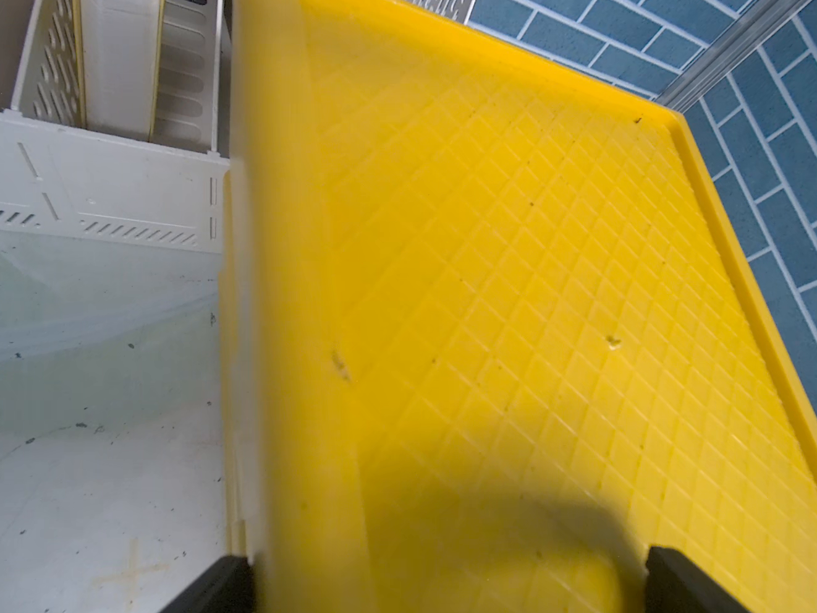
What lateral offset do the fingertips have to make up to be aligned with the pulled-out yellow plastic drawer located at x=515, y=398?
Answer:
It comes to 15 millimetres right.
Find the gripper-frame vertical offset from the pointing axis to the pulled-out yellow plastic drawer.
Answer:
About 32 millimetres up.
how far is the pulled-out yellow plastic drawer in front of gripper along the direction its pointing
Answer:
Something like 13 millimetres.
